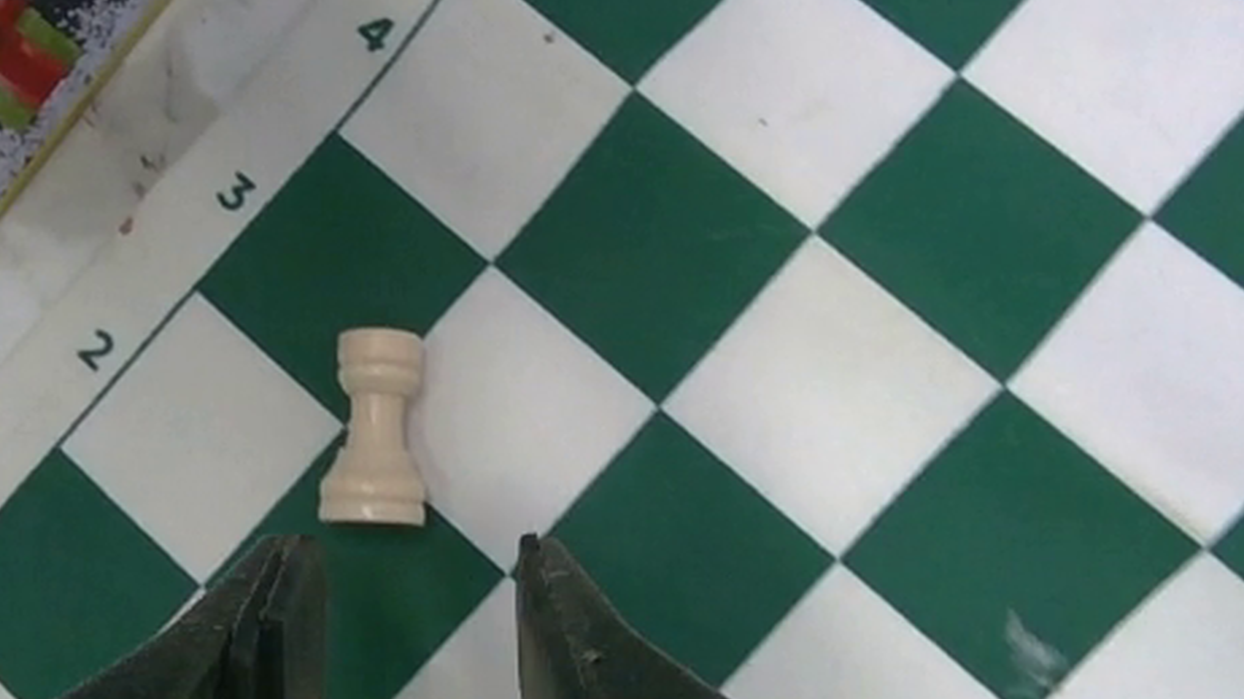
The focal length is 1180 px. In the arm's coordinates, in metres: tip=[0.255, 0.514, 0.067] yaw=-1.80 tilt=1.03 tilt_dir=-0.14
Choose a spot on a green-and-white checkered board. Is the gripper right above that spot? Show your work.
Green-and-white checkered board: pixel (940, 141)
Going straight down, the gripper lands at: (466, 566)
Gap right in the picture ≈ 0.078 m
Gap up in the picture ≈ 0.066 m
Picture right, in the arm's axes = (cos(yaw), sin(yaw)) = (cos(-1.80), sin(-1.80)) = (-0.227, -0.974)
Picture up, in the arm's axes = (-sin(yaw), cos(yaw)) = (0.974, -0.227)
Move = gap right × picture right + gap up × picture up = 0.078 × (-0.227, -0.974) + 0.066 × (0.974, -0.227) = (0.047, -0.091) m
Target = tip + move = (0.255, 0.514) + (0.047, -0.091) = (0.302, 0.423) m
Length of the move = √(0.047² + (-0.091)²) = 0.102 m
Lined up (within 0.02 m)? 0.102 ≥ 0.02, so no
